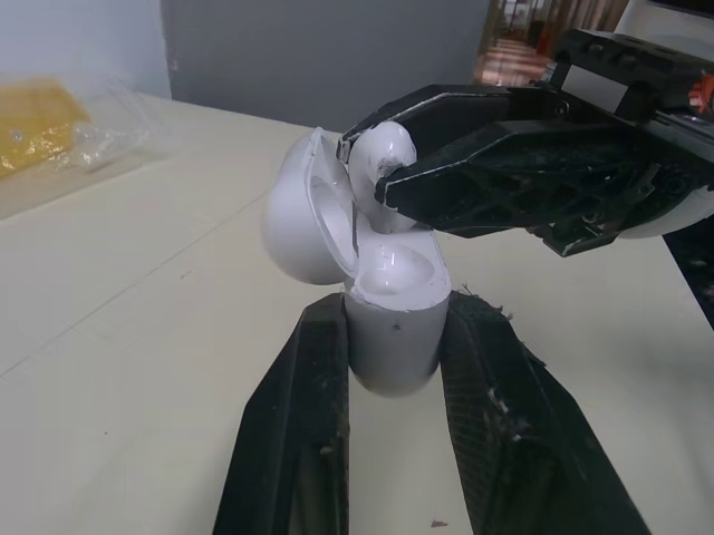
point (502, 370) distance from lens - 6.6 cm
dist point (428, 324) to point (54, 193) - 45.6 cm
depth order point (645, 144) vs point (292, 156) - farther - point (645, 144)
line length point (644, 151) to point (614, 127) - 1.0 cm
